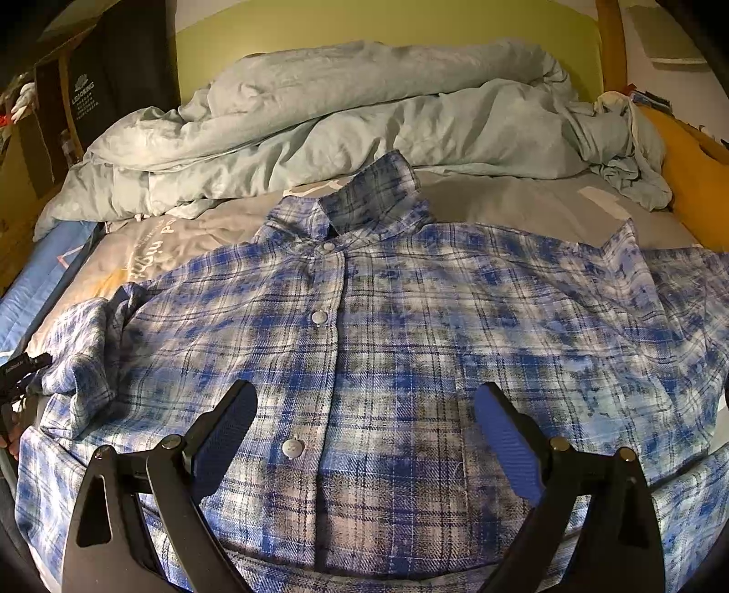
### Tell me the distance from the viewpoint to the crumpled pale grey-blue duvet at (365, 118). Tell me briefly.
It's about 15.1 in away.

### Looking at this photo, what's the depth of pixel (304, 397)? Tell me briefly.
Maybe 6.8 in.

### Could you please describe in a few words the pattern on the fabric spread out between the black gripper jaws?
Blue and white plaid

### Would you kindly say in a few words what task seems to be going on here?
Folding laundry on a bed

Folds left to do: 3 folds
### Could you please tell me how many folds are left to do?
There are 3 folds left to do.

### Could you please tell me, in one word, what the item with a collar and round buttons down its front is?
Shirt

